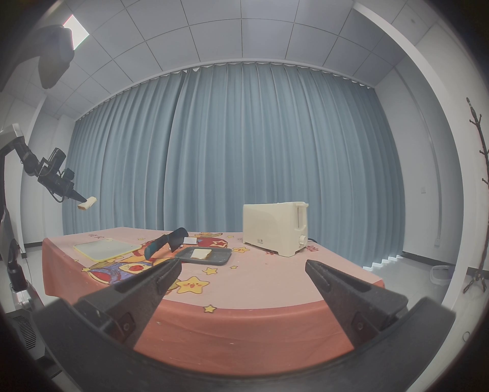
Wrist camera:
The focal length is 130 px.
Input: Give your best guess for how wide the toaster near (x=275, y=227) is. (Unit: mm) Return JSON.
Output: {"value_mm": 149}
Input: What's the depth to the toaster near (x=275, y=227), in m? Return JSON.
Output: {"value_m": 0.394}
